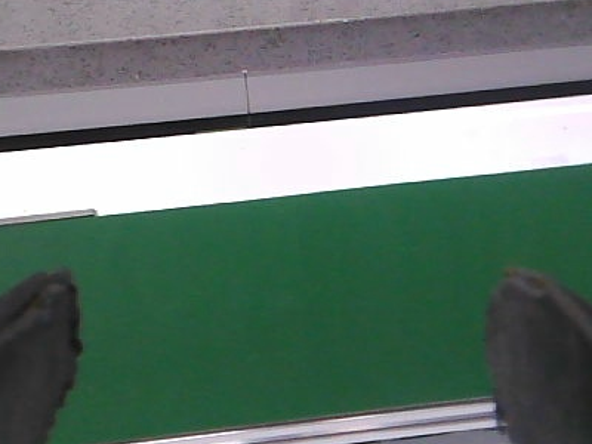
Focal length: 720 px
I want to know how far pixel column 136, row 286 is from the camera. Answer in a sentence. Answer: From the lens, pixel column 136, row 286 is about 392 millimetres away.
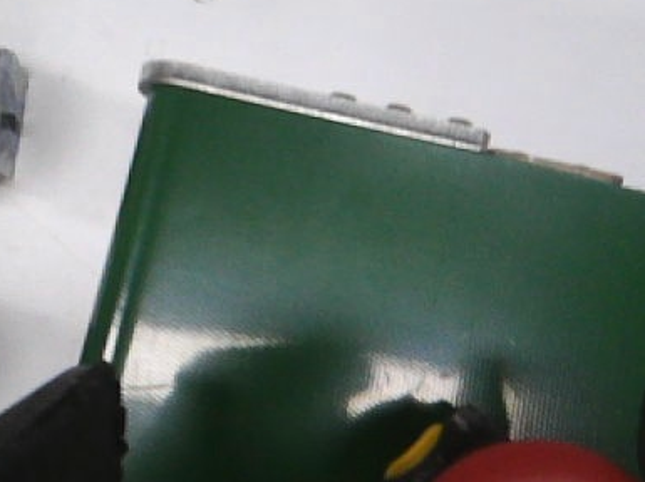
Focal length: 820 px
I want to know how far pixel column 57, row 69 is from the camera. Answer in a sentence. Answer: From the lens, pixel column 57, row 69 is about 258 millimetres away.
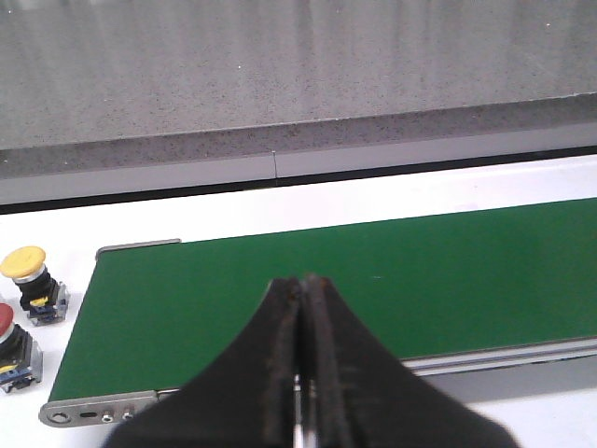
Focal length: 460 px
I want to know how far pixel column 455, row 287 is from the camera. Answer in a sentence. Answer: From the lens, pixel column 455, row 287 is about 371 millimetres away.
